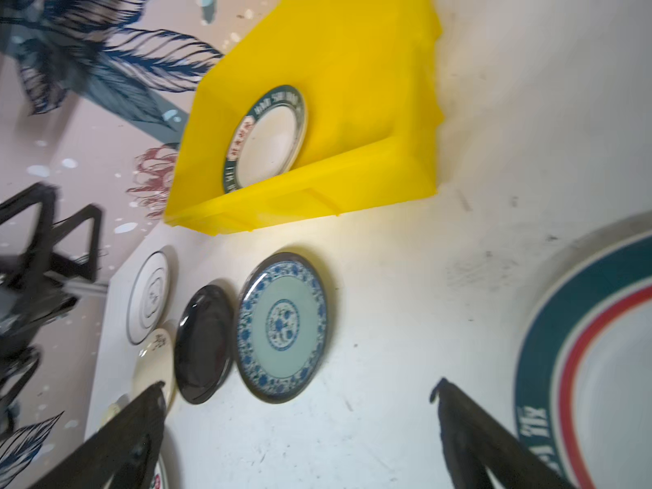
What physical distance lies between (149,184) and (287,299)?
0.487 meters

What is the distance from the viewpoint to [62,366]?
66.3 cm

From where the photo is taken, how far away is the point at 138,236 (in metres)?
0.704

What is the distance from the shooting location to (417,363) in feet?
0.739

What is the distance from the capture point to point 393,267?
0.848ft

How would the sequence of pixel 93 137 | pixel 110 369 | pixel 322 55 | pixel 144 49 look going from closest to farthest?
pixel 322 55, pixel 144 49, pixel 93 137, pixel 110 369

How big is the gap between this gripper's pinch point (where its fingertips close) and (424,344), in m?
0.159

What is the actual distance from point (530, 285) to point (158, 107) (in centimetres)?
58.5

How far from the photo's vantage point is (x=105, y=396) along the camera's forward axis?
1.908 ft

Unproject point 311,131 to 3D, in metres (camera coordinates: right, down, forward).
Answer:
(-0.021, -0.143, 0.369)

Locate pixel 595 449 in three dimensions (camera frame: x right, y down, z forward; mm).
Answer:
(148, 106, 167)

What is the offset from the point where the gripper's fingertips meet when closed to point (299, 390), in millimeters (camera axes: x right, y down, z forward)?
(-17, 81, 168)

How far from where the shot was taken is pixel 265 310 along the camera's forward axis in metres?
0.341

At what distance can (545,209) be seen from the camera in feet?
0.669

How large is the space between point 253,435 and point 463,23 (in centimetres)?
46.0

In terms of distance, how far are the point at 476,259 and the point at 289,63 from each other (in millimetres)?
351

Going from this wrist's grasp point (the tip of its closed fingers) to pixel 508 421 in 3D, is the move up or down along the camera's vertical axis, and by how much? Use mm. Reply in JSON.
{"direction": "down", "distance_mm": 58}

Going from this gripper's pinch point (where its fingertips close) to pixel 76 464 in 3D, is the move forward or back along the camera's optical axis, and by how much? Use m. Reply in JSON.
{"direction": "back", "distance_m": 0.037}

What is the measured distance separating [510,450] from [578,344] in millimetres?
147

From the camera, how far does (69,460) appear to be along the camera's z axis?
0.058m

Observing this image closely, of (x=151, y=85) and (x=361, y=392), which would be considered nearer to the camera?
(x=361, y=392)

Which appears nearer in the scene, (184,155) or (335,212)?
(335,212)

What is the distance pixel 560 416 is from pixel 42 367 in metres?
0.986

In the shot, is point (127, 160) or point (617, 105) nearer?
point (617, 105)

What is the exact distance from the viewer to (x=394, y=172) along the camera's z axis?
20.9cm

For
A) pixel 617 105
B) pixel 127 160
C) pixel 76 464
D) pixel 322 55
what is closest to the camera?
pixel 76 464

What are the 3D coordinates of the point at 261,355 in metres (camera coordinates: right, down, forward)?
(-0.079, 0.124, 0.325)
